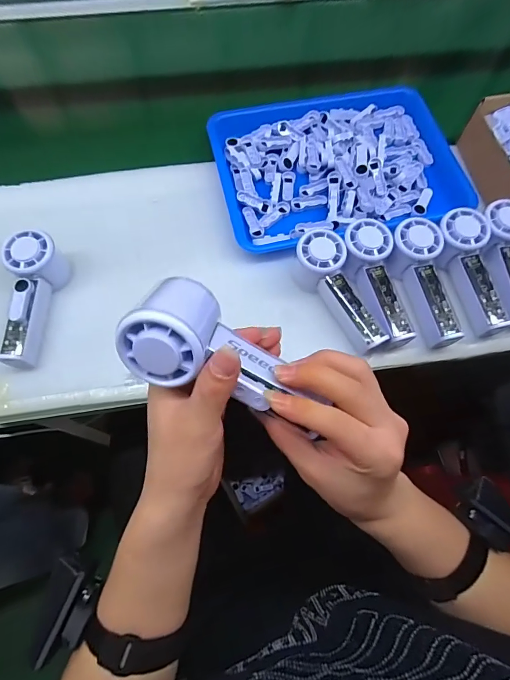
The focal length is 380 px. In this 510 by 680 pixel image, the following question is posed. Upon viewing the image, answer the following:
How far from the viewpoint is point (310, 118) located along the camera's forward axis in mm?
577

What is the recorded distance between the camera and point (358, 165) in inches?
20.86

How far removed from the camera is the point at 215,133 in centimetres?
55.0

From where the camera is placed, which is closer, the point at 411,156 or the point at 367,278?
the point at 367,278

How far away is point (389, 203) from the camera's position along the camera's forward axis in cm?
52.0

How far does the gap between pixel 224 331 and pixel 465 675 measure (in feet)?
0.87

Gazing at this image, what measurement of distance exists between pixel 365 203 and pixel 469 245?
0.462 ft

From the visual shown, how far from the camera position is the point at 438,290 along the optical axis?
0.44 m

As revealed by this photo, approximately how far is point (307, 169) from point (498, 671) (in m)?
0.55

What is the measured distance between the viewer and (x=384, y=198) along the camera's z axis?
1.710ft

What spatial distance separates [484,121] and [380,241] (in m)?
0.27

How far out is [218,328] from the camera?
0.26 metres

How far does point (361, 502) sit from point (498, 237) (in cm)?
37.7

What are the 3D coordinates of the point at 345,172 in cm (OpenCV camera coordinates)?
(12.7, -23.5, 53.0)

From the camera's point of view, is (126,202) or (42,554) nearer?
(126,202)

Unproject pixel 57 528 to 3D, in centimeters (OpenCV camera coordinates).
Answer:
(-42.9, 41.1, 82.0)

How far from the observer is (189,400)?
24.8 centimetres

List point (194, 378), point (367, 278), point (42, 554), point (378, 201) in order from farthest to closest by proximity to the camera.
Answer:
point (42, 554) → point (378, 201) → point (367, 278) → point (194, 378)

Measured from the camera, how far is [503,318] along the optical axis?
1.419 ft

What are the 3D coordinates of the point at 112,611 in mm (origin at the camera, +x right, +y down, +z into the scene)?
(-104, 199, 277)

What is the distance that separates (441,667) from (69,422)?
48.2 centimetres

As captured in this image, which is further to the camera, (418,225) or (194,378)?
(418,225)

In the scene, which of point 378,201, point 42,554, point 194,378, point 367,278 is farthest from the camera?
point 42,554
